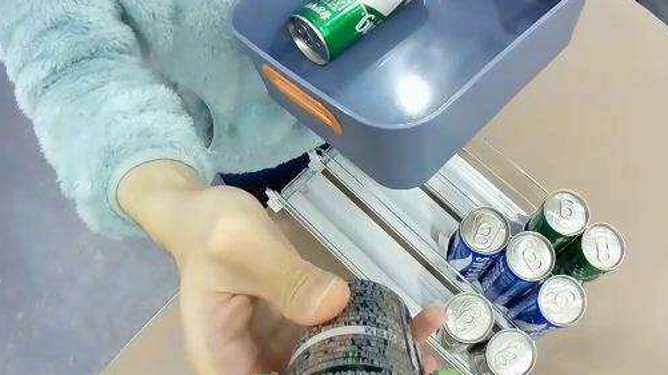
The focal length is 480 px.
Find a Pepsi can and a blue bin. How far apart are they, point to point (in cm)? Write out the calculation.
Pepsi can: at (480, 236), depth: about 47.4 cm
Blue bin: at (400, 102), depth: about 39.8 cm
Difference across the image: about 14.4 cm
Depth difference = 47.4 - 39.8 = 7.6 cm
Straight-line distance = sqrt(difference across the image^2 + depth difference^2) = sqrt(14.4^2 + 7.6^2) = 16.3 cm
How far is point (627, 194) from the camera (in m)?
0.62
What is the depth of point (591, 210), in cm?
61.7
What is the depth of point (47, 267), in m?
1.59
